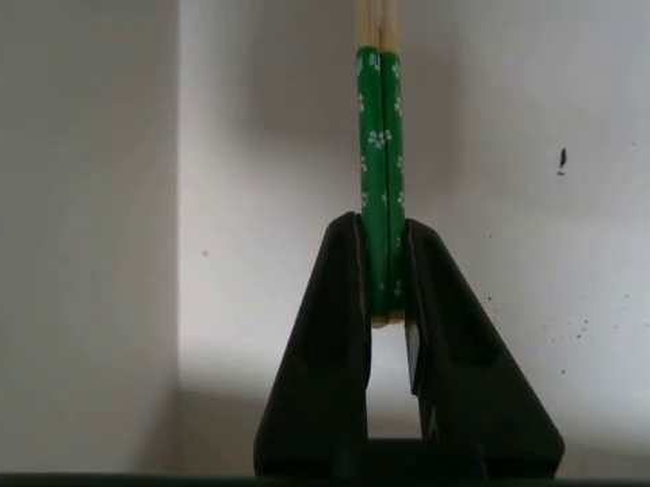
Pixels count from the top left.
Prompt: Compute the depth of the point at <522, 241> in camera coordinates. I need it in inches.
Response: 7.2 inches

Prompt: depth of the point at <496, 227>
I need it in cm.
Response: 18.3 centimetres

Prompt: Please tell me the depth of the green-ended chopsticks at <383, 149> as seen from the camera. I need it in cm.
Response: 12.5 centimetres

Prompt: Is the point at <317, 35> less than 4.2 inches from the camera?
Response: no

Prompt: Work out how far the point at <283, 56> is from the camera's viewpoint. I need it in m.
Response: 0.177 metres

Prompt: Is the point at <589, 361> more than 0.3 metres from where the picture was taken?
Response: no

